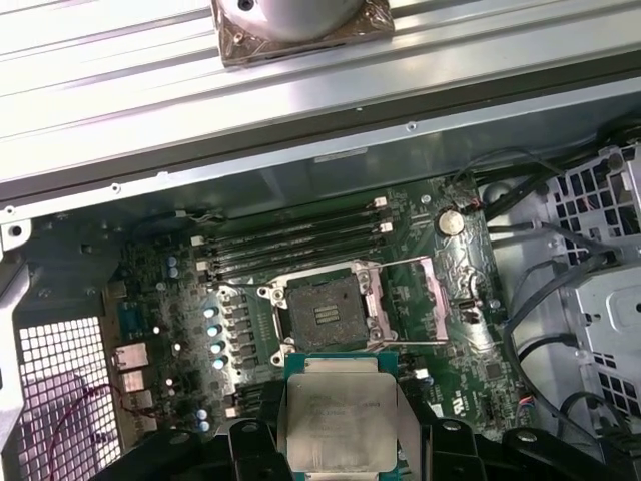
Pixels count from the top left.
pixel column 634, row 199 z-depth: 248 millimeters
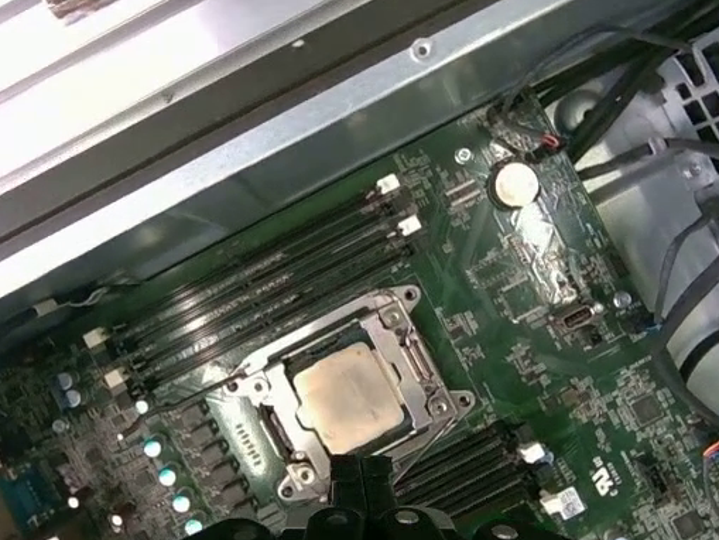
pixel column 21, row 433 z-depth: 253 millimeters
